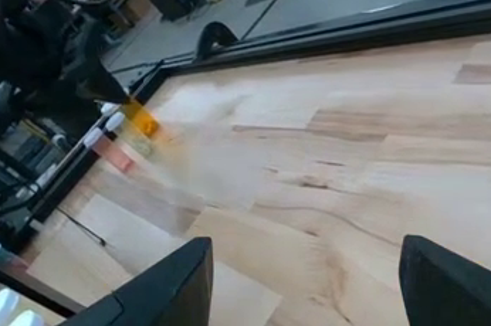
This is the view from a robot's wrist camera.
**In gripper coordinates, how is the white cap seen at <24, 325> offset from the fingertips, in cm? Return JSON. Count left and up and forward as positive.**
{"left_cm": 15.0, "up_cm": -11.9, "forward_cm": 12.4}

